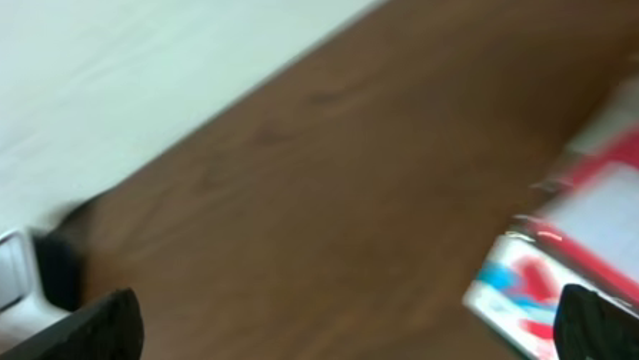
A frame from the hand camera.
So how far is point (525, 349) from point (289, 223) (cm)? roughly 25.5 cm
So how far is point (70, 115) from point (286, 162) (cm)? roughly 27.2 cm
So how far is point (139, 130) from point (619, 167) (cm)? roughly 54.0 cm
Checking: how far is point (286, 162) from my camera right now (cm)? roughly 53.1 cm
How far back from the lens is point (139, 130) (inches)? roughly 24.2 in
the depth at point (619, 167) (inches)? roughly 11.8 in
